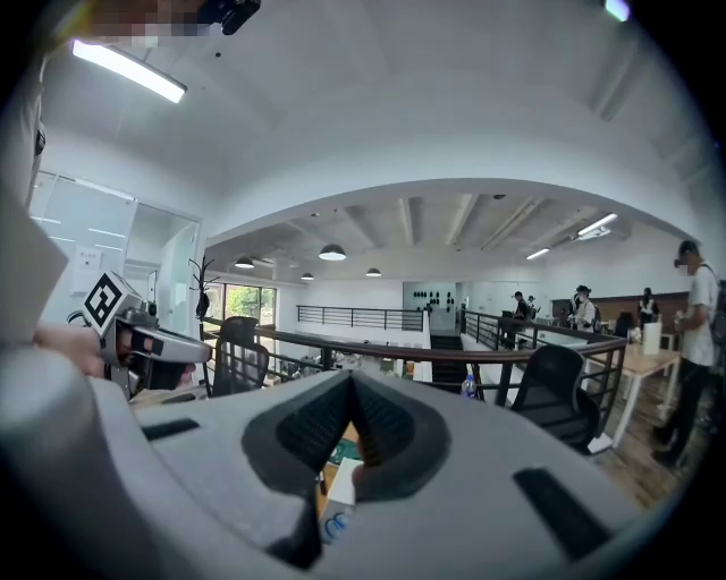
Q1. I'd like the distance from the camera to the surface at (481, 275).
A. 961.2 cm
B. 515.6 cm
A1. B

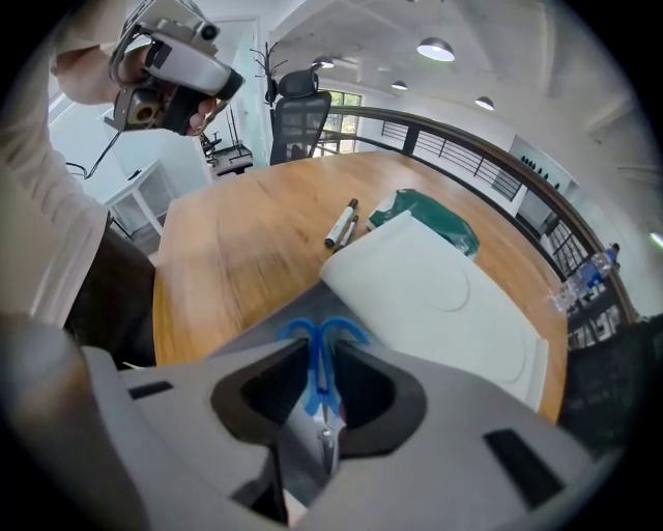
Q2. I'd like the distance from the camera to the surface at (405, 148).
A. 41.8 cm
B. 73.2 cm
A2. B

